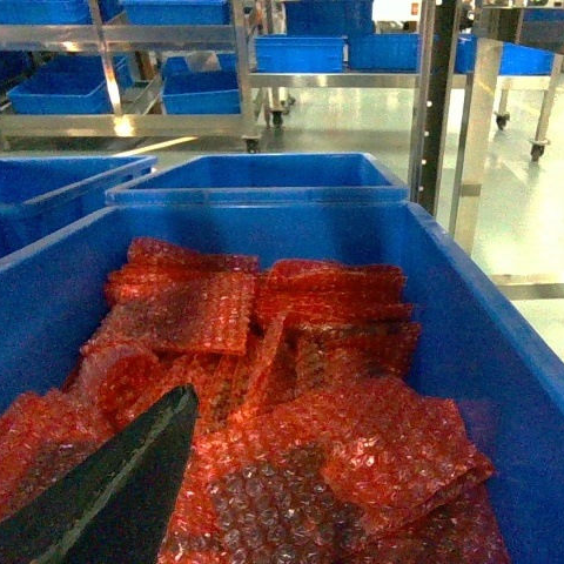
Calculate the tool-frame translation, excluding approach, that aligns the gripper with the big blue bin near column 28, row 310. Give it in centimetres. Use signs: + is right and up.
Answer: (-24.6, -11.8)
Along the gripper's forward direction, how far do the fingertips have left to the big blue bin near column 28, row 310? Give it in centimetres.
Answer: 21.6
